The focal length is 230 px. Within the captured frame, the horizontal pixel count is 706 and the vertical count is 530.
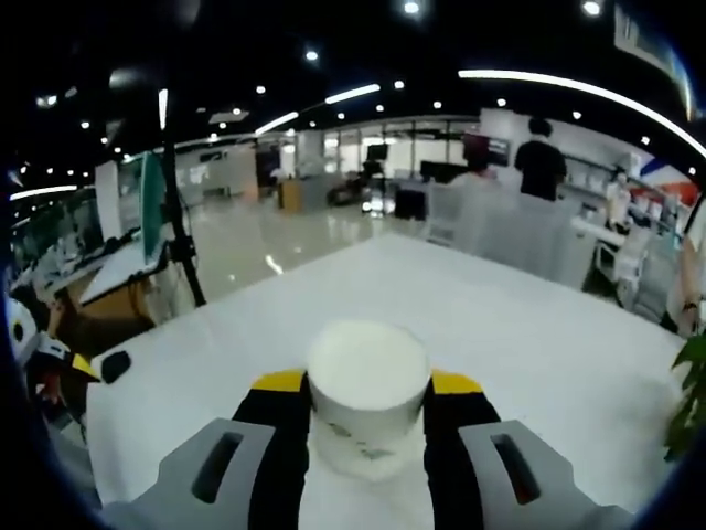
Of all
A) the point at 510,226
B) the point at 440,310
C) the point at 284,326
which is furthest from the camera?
the point at 510,226

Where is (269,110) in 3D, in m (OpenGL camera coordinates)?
(-2.175, 3.644, -4.173)

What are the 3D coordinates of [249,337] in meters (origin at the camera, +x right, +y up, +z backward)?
(-0.225, -0.134, -0.408)

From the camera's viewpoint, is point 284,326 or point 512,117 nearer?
point 284,326

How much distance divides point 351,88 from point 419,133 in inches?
76.92

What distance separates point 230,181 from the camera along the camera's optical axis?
508.9 centimetres

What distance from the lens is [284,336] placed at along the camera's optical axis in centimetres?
41.9

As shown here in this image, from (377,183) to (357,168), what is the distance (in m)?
0.689

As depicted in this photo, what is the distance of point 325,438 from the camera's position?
0.097 metres

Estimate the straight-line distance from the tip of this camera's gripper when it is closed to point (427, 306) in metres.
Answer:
0.410

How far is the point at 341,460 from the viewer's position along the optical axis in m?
0.101

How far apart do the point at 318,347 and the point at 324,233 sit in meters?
3.915

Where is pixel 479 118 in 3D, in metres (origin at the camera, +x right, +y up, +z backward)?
(2.408, 3.146, -3.719)

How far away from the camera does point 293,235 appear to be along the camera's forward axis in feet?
12.542

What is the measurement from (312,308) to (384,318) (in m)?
0.160

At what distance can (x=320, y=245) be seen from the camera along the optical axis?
3385mm

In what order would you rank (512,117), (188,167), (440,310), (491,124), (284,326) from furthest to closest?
(188,167)
(491,124)
(512,117)
(440,310)
(284,326)

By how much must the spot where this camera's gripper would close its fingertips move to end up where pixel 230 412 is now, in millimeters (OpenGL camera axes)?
(-207, -153, -125)

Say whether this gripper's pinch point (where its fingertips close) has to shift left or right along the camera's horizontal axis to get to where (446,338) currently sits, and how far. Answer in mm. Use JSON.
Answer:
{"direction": "right", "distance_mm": 145}

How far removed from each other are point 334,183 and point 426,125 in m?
2.611

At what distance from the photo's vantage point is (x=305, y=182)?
481.2 cm

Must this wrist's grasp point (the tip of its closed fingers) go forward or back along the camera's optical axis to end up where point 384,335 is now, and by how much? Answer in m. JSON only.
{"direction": "back", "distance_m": 0.025}

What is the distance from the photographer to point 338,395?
7.7 cm

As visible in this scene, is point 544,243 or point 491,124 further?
point 491,124

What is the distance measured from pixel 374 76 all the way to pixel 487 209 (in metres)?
3.936

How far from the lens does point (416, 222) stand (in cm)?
428.8

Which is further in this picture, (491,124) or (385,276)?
(491,124)
